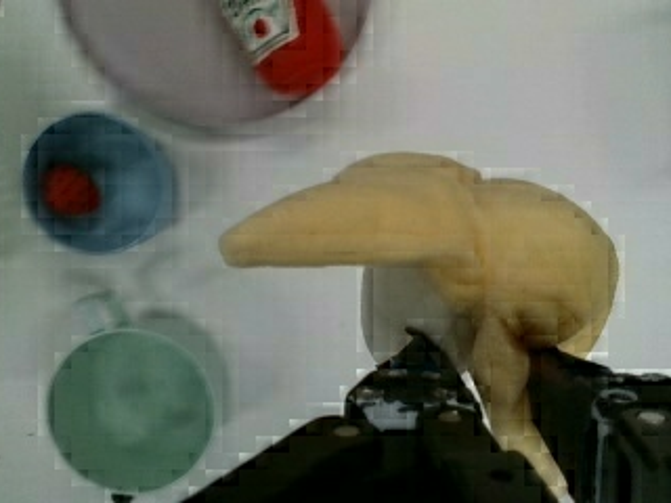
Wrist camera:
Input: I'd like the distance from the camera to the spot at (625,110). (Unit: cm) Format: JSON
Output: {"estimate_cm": 52.6}
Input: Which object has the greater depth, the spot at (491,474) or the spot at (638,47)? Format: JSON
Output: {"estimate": "spot at (638,47)"}
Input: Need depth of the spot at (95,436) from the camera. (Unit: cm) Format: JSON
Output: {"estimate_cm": 52.8}
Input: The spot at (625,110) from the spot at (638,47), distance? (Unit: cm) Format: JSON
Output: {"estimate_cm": 5.5}
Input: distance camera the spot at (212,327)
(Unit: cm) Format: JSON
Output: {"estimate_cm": 54.0}
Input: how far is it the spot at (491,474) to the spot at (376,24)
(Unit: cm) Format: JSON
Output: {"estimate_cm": 49.6}
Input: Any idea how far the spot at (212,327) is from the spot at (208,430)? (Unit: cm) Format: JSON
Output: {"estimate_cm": 8.1}
